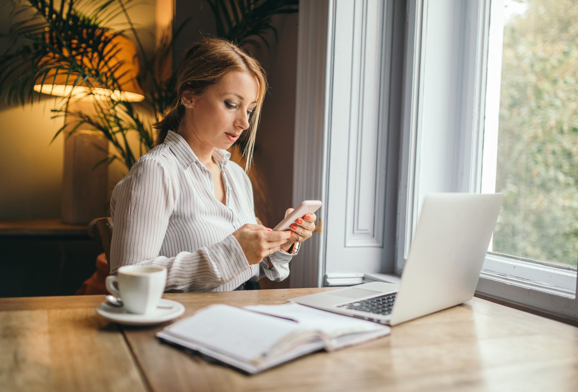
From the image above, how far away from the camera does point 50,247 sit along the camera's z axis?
290 centimetres

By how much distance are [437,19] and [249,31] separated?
3.09 feet

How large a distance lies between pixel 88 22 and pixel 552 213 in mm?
2217

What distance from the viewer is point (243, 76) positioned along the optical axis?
1385mm

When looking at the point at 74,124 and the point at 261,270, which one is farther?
the point at 74,124

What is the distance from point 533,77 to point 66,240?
2572 mm

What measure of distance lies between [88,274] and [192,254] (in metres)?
2.28

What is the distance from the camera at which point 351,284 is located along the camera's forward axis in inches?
67.4

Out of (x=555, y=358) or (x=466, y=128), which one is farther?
(x=466, y=128)

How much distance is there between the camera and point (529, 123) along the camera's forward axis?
1390 mm

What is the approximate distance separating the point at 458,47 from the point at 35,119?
256cm

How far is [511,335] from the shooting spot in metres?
0.81

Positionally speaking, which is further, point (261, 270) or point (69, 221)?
point (69, 221)

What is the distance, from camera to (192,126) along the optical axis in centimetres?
141

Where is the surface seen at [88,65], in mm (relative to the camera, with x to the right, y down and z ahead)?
(-1034, -674, 2340)

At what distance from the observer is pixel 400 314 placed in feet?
2.63

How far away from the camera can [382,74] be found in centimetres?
170

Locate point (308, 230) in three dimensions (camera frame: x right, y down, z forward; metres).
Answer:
(0.05, 0.09, 1.25)

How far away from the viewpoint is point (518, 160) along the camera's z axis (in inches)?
55.9

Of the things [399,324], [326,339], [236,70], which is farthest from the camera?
[236,70]

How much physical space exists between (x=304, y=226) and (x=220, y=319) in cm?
53

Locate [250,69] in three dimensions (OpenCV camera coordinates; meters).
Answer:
(-0.12, -0.40, 1.42)

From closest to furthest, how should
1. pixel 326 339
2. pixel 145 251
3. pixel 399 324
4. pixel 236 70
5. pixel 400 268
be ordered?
pixel 326 339, pixel 399 324, pixel 145 251, pixel 236 70, pixel 400 268
